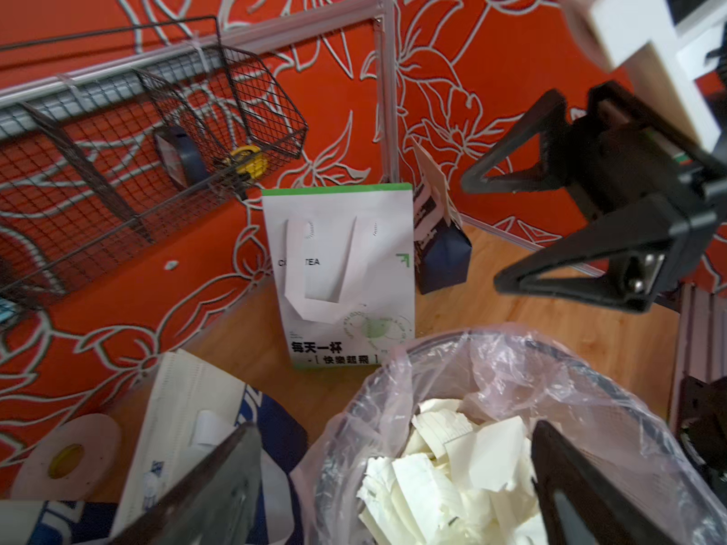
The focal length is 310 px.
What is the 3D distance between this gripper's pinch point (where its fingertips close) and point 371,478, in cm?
19.0

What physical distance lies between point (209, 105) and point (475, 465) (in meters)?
0.558

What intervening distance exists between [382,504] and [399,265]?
0.254 metres

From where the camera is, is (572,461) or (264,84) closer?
(572,461)

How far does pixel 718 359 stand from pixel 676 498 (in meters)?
0.485

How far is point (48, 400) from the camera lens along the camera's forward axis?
504 mm

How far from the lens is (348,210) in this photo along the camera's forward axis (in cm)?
40.4

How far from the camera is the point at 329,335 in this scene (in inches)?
18.42

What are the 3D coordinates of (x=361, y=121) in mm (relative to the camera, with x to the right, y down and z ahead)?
(1, -348, 747)

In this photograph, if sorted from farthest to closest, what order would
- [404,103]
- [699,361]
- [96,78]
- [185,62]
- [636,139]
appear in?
[404,103], [699,361], [185,62], [96,78], [636,139]

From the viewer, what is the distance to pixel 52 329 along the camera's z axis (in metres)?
0.472

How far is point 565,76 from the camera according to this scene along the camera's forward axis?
0.496 meters

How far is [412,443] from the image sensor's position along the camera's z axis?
29.1 cm

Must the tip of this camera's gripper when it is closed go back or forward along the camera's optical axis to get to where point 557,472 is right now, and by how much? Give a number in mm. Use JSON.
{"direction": "back", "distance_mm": 20}

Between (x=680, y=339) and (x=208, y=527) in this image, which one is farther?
(x=680, y=339)

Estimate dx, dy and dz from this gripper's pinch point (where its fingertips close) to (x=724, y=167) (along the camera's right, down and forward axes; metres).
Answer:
(0.140, -0.089, 0.015)

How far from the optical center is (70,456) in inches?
19.55

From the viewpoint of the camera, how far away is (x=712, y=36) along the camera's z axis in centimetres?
10.3

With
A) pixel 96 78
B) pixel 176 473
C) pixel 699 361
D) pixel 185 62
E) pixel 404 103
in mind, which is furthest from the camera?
pixel 404 103

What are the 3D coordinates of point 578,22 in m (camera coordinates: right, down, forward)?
(0.082, -0.089, 0.106)

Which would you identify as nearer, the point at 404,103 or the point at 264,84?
the point at 264,84

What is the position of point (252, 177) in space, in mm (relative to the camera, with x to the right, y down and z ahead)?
(-148, -122, 434)

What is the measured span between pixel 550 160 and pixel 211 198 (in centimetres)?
38.2

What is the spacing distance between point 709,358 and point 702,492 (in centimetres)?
47.3

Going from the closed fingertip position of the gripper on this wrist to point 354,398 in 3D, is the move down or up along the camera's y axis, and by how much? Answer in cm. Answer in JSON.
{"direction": "down", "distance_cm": 3.8}

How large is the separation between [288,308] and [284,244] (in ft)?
0.293

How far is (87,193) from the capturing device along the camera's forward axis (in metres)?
0.429
